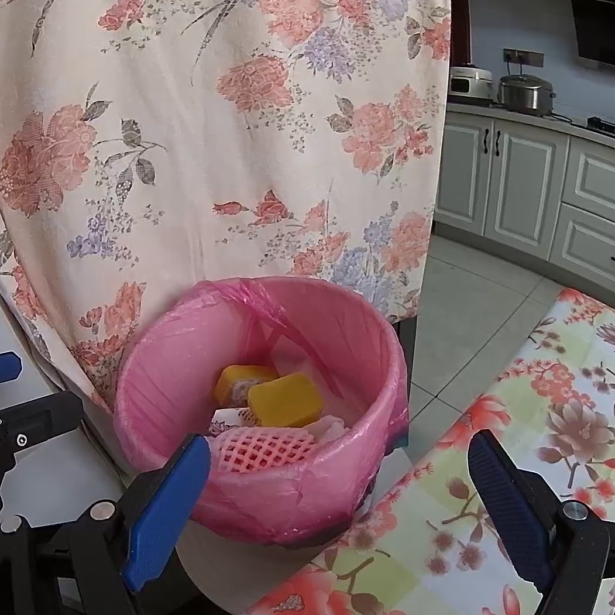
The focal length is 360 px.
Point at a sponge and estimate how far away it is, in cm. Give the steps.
Pixel: (289, 400)
Opposite edges: (253, 413), (319, 393)
Apparent size = √((319 - 253)² + (413 - 393)²) = 69 px
Physical size ≈ 6.7 cm
Depth = focal length × physical size / apparent size = 360 × 6.7 / 69 = 35.0 cm
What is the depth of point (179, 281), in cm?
38.0
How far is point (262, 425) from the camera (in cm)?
31.3
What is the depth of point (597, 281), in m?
1.361
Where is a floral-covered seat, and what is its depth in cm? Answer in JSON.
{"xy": [413, 611], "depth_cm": 18.7}
